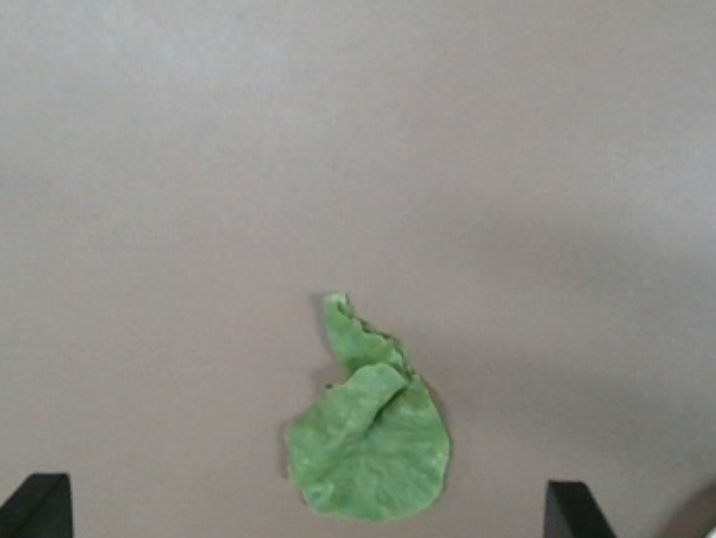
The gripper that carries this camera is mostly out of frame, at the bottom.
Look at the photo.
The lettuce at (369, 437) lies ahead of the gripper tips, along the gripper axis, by 33.8 cm.
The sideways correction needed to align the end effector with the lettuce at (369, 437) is 1.5 cm to the right.
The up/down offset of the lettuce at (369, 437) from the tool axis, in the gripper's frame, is 10.8 cm down.
